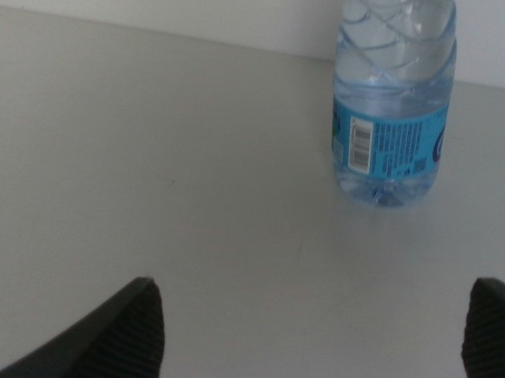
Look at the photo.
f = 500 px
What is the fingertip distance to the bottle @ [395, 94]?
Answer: 0.183 meters.
